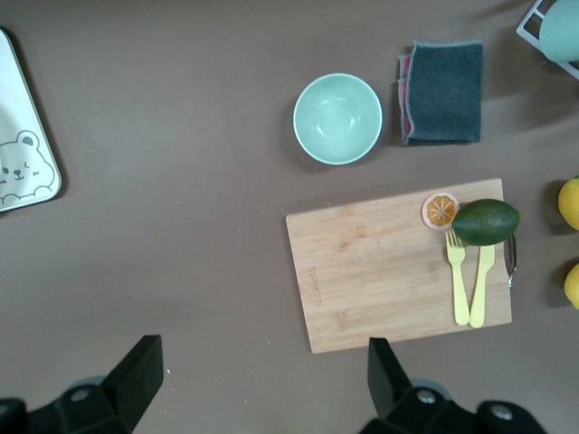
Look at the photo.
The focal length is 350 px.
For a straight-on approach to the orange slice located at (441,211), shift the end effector 9.4 inches to the right and 1.1 inches up.
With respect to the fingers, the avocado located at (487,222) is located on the right.
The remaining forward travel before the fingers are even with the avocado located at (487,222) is 12.3 inches.
